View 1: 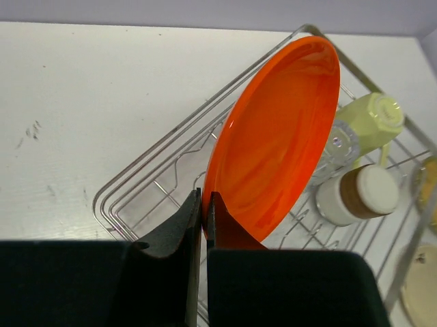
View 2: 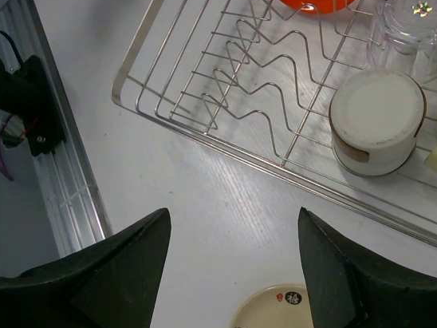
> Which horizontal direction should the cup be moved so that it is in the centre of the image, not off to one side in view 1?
left
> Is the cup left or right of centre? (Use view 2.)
right
